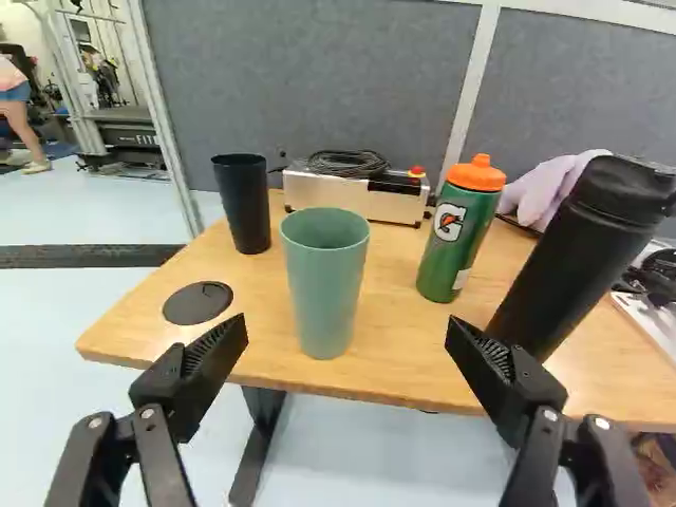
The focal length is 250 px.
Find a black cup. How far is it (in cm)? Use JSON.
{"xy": [240, 173], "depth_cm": 39.2}
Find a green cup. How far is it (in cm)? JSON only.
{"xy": [324, 240], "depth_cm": 29.8}
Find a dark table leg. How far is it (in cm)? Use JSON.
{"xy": [264, 401], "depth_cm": 74.7}
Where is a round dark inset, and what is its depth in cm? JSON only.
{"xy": [195, 303], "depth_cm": 36.9}
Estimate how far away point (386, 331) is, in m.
0.352
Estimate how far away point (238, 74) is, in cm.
66.2
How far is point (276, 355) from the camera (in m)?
0.310
